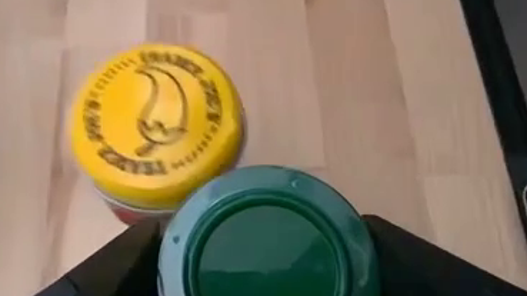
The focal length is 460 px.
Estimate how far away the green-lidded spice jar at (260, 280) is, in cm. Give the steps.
Real size ~ 4.3 cm
Edges: (157, 280), (379, 280)
Size in pixels = 379 - 157 = 222 px
Depth = focal length * real size / size in pixels = 460 * 4.3 / 222 = 8.9 cm
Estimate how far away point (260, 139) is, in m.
0.241
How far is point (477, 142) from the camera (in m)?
0.238
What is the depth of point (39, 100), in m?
0.252
